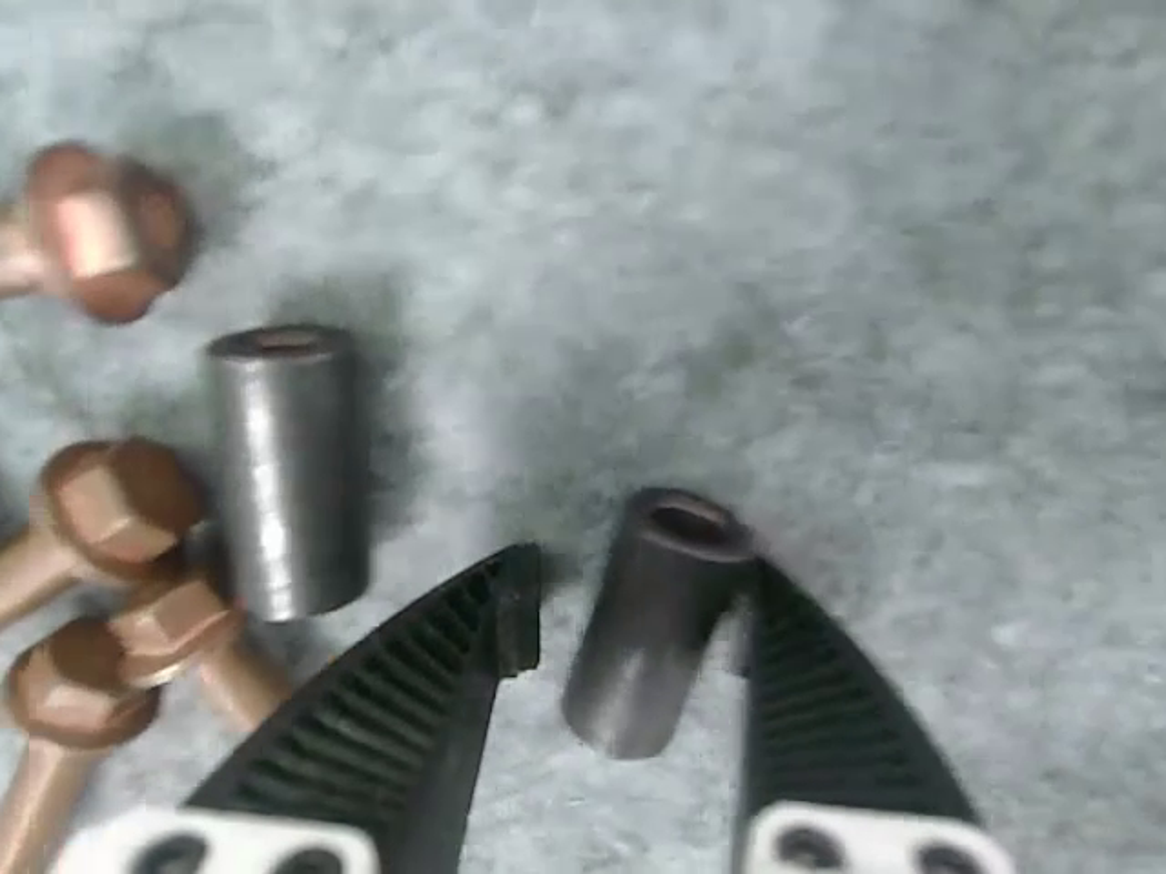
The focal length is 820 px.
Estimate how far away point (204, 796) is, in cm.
8.0
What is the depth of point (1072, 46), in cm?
9.7
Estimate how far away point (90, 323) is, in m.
0.108
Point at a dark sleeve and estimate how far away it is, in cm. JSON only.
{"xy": [653, 619], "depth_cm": 10.8}
